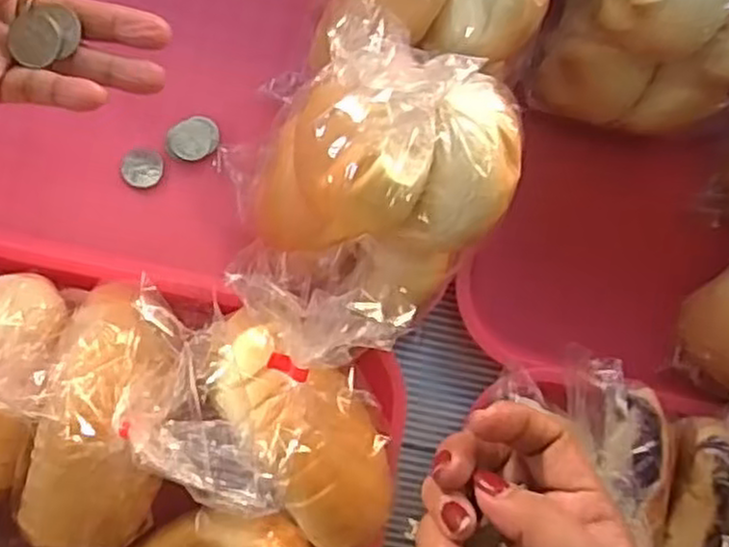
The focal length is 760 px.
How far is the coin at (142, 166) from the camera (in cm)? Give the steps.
Edge pixels: (119, 168), (165, 168)
Real size ≈ 2.7 cm
Size in the image = 165 - 119 = 46 px
Depth = focal length × real size / size in the image = 760 × 2.7 / 46 = 44.6 cm
